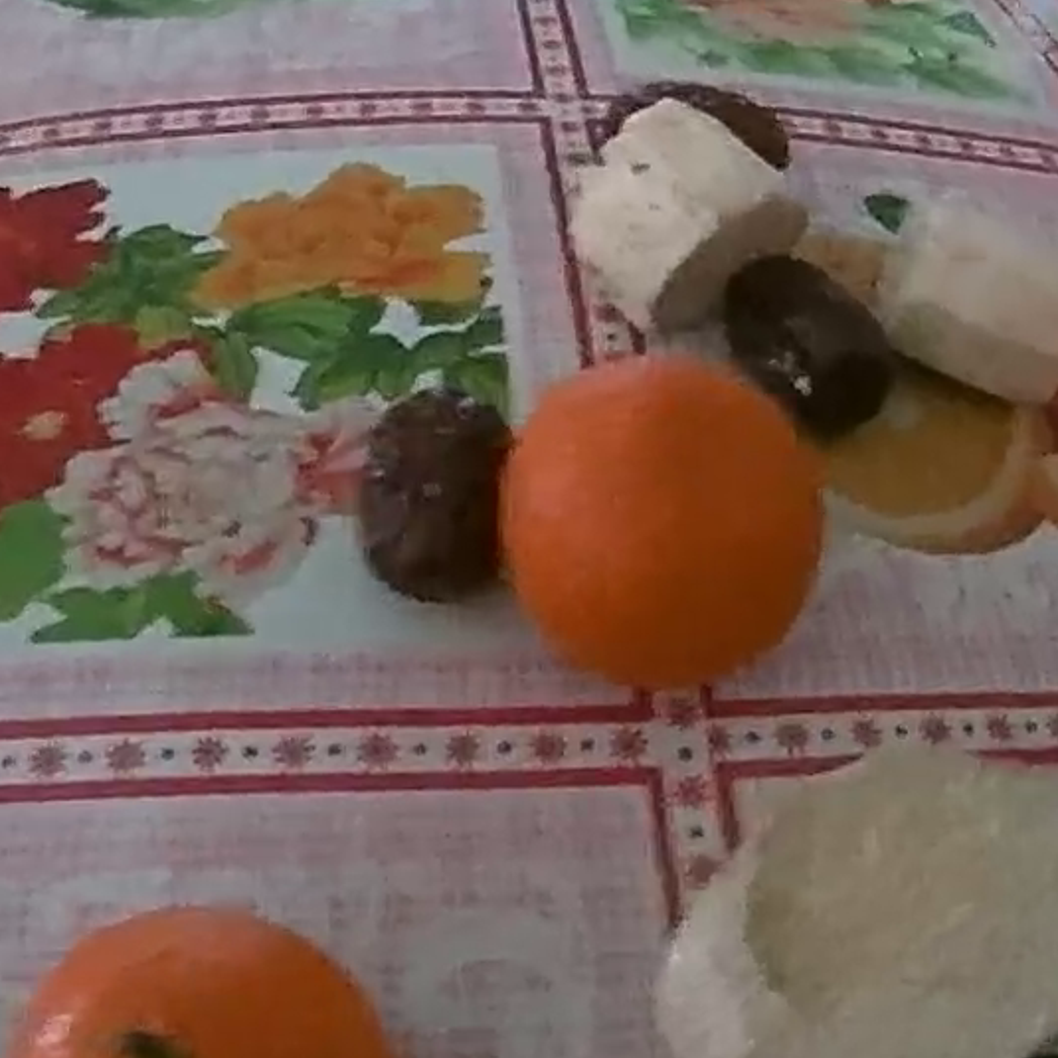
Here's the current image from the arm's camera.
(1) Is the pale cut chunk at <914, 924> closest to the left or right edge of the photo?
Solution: Right.
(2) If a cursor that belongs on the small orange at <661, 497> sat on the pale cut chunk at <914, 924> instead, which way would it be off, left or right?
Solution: Right.
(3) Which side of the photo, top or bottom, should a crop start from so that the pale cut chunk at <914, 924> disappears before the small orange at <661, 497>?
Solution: Bottom.
